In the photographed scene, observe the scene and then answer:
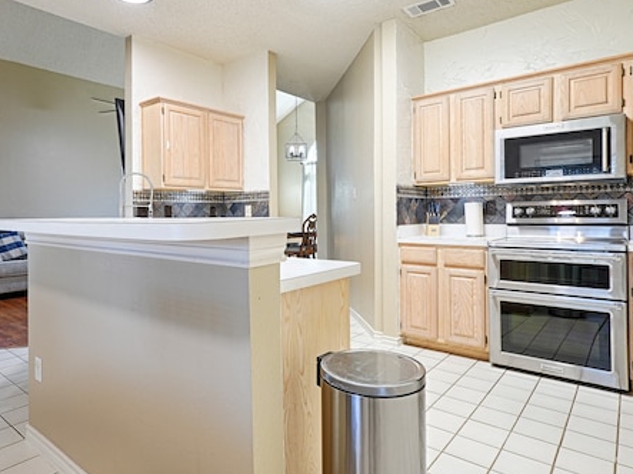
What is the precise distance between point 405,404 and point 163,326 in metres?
0.79

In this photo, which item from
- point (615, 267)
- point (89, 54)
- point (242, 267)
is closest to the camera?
point (242, 267)

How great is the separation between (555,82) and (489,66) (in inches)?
28.8

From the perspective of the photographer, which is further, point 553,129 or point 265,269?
point 553,129

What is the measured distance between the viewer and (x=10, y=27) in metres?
4.83

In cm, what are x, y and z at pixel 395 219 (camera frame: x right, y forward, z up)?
(68, 357, 15)

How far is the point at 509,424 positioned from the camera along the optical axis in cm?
216

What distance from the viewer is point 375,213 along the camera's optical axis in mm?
3750

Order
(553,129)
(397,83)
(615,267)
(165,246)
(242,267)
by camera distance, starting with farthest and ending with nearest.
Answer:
1. (397,83)
2. (553,129)
3. (615,267)
4. (165,246)
5. (242,267)

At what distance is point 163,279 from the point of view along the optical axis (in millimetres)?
1335

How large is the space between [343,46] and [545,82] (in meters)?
1.96

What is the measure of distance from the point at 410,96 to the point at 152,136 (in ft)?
7.91

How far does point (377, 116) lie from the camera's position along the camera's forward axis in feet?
12.1

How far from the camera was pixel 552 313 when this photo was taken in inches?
108

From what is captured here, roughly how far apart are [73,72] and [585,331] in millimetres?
7227

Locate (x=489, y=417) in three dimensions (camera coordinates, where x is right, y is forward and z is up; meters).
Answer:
(0.93, 2.24, -0.98)

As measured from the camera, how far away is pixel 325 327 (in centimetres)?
148

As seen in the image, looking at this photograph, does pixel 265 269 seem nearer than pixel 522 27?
Yes

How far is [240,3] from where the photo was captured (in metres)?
3.32

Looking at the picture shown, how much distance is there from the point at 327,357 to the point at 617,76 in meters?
2.85

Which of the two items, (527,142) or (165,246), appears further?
(527,142)

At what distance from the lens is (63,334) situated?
1835 mm

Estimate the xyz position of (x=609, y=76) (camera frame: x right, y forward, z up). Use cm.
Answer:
(198, 280, 108)
